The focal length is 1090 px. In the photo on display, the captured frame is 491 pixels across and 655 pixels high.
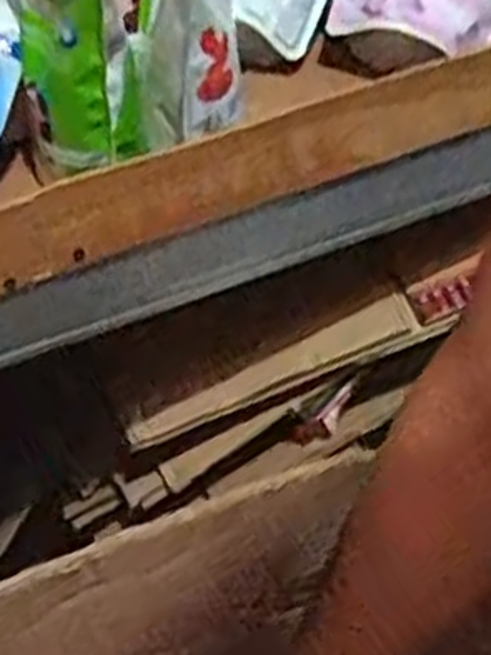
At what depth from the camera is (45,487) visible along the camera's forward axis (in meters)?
0.973

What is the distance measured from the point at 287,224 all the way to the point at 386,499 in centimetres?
28.5

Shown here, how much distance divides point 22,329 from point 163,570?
0.192 m

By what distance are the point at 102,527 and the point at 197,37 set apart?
0.540m

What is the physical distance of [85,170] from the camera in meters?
0.630

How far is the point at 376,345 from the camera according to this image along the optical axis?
2.941 feet

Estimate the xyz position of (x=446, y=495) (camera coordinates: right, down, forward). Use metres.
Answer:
(0.085, 0.071, 0.465)

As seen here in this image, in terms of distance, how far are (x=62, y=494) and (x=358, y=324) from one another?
12.53 inches

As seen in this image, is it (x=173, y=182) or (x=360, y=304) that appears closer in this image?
(x=173, y=182)

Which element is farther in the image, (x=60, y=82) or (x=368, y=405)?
(x=368, y=405)

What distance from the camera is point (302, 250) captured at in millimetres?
747

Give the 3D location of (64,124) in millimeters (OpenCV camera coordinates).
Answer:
(-104, -116, 622)

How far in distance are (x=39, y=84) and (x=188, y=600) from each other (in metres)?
0.302

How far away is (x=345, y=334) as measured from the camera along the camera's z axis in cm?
88.7

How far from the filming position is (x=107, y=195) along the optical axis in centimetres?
63.8

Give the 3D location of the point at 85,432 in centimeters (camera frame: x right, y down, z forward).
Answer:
(-14.0, 9.2, 94.6)

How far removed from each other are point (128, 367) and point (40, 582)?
416mm

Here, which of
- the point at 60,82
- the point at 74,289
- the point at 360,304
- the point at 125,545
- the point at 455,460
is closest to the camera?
the point at 455,460

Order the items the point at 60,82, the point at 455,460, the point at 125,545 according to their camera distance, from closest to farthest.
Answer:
the point at 455,460 < the point at 125,545 < the point at 60,82

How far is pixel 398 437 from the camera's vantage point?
18.51 inches

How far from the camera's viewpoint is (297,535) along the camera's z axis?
60.1 cm

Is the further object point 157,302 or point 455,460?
point 157,302

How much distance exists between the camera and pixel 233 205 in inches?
27.02
